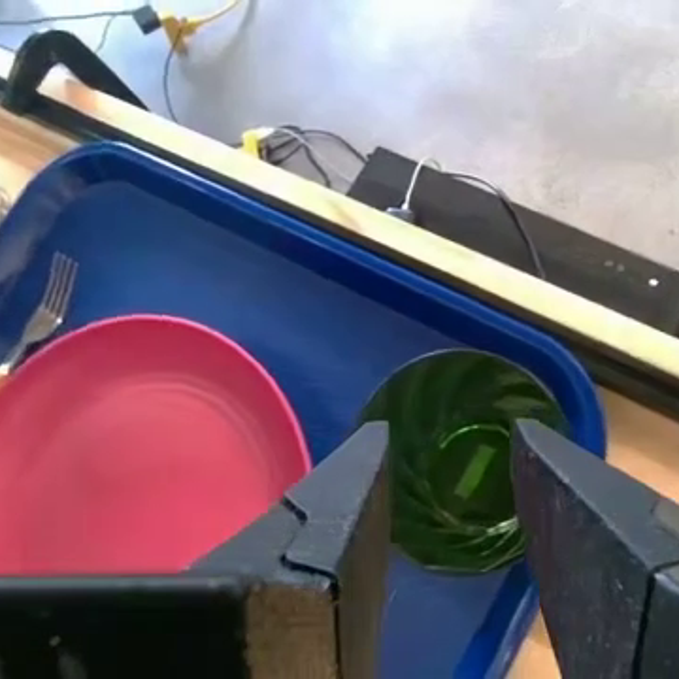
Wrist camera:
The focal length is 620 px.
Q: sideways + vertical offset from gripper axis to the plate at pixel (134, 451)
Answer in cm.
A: 18.1 to the left; 14.7 down
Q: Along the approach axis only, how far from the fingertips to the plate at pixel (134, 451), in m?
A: 0.245
